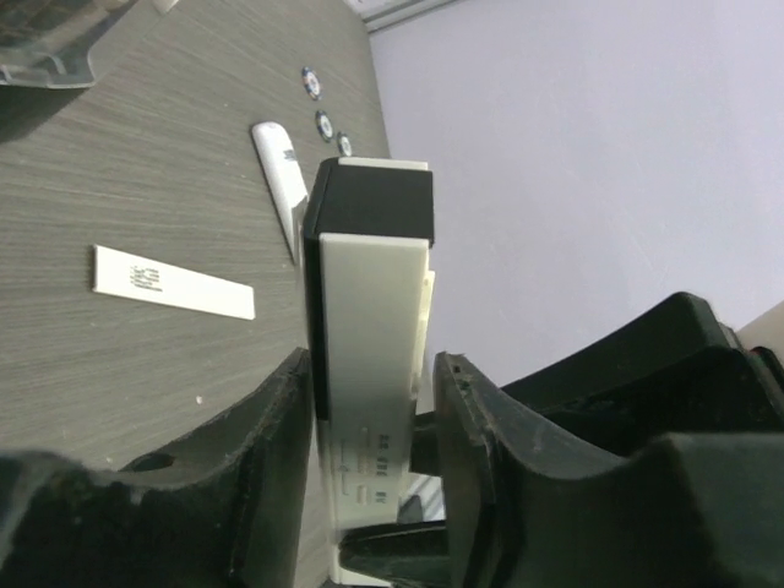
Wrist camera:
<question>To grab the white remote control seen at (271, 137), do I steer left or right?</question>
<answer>I'd say left.</answer>
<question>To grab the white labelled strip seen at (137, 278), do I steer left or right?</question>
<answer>I'd say left.</answer>
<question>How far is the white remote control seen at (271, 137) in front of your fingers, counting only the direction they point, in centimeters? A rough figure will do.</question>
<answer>35 centimeters in the pointing direction.</answer>
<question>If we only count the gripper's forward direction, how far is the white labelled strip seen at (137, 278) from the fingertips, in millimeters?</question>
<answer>Still 145 millimeters.</answer>
